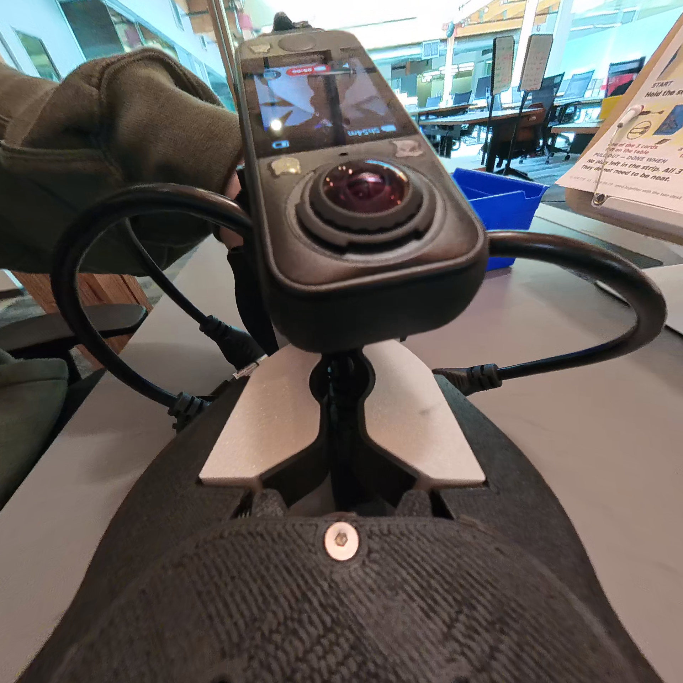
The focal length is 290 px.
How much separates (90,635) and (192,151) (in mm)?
180

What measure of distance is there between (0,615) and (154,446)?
0.347ft

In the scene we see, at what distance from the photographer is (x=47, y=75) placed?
309.5 cm

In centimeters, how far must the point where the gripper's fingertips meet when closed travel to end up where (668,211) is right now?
28.0

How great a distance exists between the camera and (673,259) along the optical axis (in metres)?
0.375

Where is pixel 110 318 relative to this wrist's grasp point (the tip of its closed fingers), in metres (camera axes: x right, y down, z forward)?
(-0.356, -0.028, 0.297)

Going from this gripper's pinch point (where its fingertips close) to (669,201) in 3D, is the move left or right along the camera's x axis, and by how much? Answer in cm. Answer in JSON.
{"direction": "right", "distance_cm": 25.8}

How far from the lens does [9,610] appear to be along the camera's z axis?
0.158 metres

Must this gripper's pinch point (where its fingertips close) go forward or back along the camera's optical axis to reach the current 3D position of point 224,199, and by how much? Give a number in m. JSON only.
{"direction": "back", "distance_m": 0.055}

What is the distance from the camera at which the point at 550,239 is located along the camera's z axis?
0.070 m

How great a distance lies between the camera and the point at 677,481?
0.562 ft

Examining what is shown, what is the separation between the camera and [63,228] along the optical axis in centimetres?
19.0

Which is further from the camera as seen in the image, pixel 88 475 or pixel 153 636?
pixel 88 475

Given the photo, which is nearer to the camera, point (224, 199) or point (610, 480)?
point (224, 199)

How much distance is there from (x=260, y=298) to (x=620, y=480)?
0.238 meters

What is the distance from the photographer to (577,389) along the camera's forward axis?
23.1 centimetres

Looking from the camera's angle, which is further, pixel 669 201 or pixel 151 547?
pixel 669 201

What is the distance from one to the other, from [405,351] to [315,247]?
0.210ft

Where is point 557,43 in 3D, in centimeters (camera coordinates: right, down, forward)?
(332.8, -458.8, 441.2)

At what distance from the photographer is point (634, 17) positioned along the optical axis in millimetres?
3912

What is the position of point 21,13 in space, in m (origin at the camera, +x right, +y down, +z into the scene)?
(-3.205, -3.287, 2.871)

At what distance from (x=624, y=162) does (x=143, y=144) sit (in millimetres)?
387

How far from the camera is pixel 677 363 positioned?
0.791ft

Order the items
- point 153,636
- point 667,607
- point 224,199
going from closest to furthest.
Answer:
point 153,636 → point 224,199 → point 667,607

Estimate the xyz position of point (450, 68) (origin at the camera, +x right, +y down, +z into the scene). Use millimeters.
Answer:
(1847, -4610, 4838)

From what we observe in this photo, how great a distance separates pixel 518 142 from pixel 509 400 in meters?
3.860

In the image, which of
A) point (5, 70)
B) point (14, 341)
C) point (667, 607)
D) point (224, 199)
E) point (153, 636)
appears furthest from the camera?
point (14, 341)
